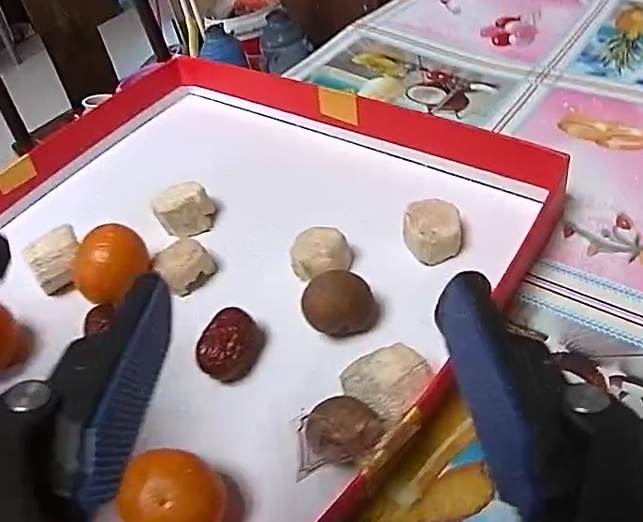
Hey, which is nearer the camera, the point at (193, 279) or the red-rimmed white tray seen at (387, 124)? -> point at (193, 279)
Locate a brown fruit and estimate the distance from the camera (millimeters). -> (343, 427), 154 mm
How much farther off is the point at (319, 187) than the date seen at (228, 343)? In millimeters, please. -> 70
Depth to the point at (93, 300), please. In millimeters, please. -> 217
What's the range from the camera to the point at (637, 136)? In millimeters, please. -> 248
Can you tell how far the pale chunk seen at (387, 377) is from the camera? In millimeters, please. -> 166
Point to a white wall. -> Not in this picture
